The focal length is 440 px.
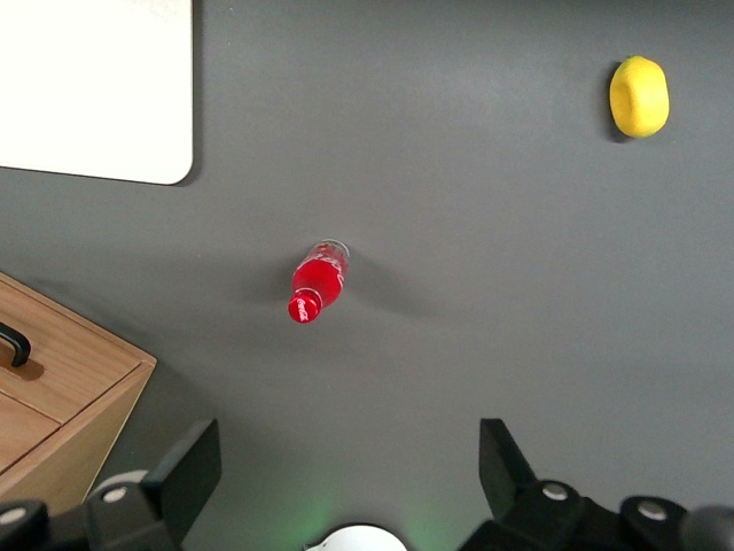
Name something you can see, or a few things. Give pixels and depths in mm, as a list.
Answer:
- red bottle [315, 281]: 429 mm
- cream tray [92, 86]: 522 mm
- yellow lemon [638, 96]: 471 mm

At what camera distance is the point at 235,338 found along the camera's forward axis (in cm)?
61.2

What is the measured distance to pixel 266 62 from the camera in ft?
1.683

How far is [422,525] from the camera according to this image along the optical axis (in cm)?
69.2

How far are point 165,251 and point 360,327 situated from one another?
277mm

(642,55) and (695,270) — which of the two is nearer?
(642,55)

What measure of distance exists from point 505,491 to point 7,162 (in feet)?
2.255

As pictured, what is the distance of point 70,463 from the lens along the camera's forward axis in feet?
1.637

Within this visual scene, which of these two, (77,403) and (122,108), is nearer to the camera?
(77,403)

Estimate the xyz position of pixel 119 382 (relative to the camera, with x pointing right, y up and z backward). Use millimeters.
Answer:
(-316, -134, -549)

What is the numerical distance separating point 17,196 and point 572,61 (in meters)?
0.706

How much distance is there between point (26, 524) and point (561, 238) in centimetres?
57.3

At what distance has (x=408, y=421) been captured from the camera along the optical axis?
2.100 feet

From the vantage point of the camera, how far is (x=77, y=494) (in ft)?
2.029

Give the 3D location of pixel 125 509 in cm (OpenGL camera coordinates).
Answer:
(-5.3, -5.0, -9.4)

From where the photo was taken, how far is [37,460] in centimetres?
41.0

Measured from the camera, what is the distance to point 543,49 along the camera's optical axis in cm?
50.2

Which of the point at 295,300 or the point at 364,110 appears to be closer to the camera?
the point at 295,300
